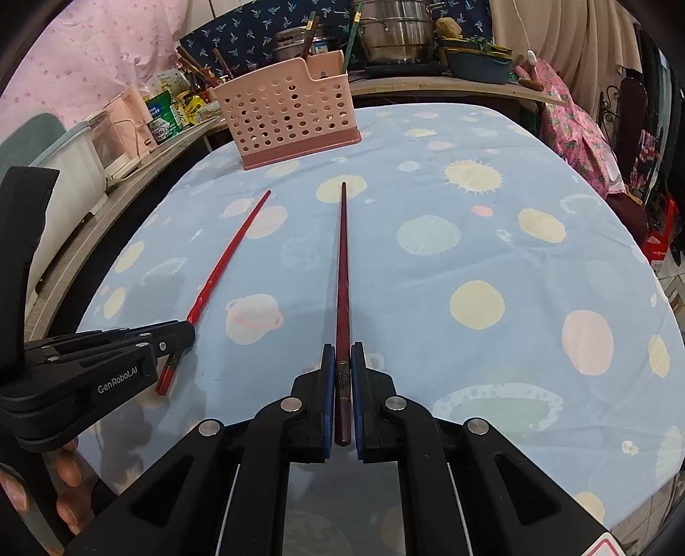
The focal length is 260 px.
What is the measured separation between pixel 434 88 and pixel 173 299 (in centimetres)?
72.1

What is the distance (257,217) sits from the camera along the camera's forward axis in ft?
0.837

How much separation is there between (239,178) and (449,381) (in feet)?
1.209

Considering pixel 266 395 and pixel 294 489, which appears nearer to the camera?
pixel 294 489

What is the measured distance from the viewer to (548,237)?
0.532 feet

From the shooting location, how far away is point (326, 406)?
0.076 m

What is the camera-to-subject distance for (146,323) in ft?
0.642

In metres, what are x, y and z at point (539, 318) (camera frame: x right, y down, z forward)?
(0.117, 0.019, 0.127)

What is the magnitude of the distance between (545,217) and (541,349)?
131 mm

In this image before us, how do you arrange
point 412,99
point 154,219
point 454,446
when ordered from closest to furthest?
point 454,446
point 154,219
point 412,99

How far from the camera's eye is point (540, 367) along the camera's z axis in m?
0.110

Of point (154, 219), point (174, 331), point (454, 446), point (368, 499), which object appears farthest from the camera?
point (154, 219)

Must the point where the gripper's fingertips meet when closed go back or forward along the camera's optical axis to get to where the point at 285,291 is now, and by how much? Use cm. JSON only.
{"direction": "forward", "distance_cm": 5.4}

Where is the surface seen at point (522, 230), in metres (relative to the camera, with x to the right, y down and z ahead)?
(0.140, -0.045, 0.172)

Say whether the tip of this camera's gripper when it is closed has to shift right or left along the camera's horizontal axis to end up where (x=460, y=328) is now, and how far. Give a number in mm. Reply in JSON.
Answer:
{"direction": "right", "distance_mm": 64}

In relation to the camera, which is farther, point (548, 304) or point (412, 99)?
point (412, 99)

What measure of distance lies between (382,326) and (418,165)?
0.653ft

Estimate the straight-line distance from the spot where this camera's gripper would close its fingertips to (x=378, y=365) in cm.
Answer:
1.9

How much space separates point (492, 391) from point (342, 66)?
0.410 meters

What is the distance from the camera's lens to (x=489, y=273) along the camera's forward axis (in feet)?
0.510

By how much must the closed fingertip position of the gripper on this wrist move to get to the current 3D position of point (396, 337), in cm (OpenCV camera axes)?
(2.8, -0.9, 1.5)

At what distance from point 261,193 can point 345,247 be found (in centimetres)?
16.1

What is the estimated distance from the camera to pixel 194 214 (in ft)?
1.004

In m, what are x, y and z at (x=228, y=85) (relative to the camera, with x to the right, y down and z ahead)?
(-0.155, -0.271, 0.254)

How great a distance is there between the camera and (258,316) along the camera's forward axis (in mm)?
174

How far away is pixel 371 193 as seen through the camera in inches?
9.42

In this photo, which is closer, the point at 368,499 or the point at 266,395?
the point at 368,499
